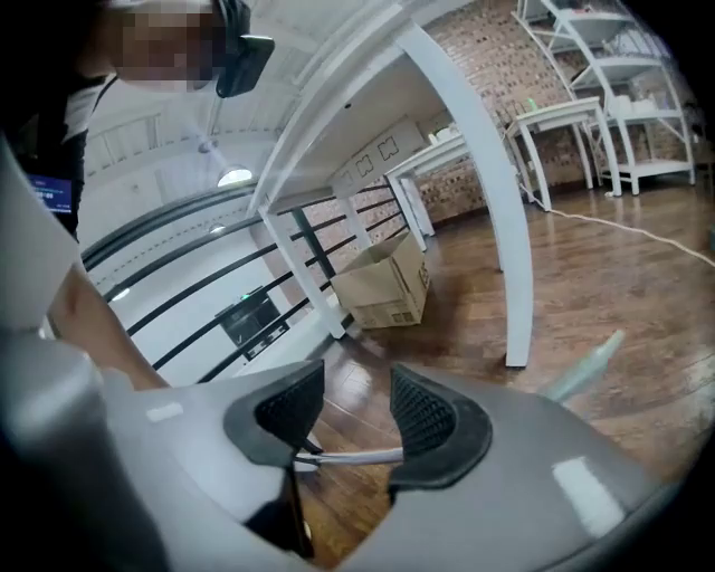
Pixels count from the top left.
Question: Give me the range from the camera to the point at 415,242. A rough figure will do. Say it as you would aloud.
Answer: eighty-one centimetres

Question: Estimate the distance from the camera to the point at 449,175. A rough figure will do. Say it as you would aloud.
Answer: one hundred fifty-two centimetres

Question: How far away does the point at 264,365 sit from the point where this was shot? A rough figure will do. Say it as you would aloud.
Answer: sixty-seven centimetres

Question: For the log: distance between the point at 446,159 and the point at 264,365? A rough figure will do. Say it as you would aloud.
Answer: one hundred sixty-five centimetres

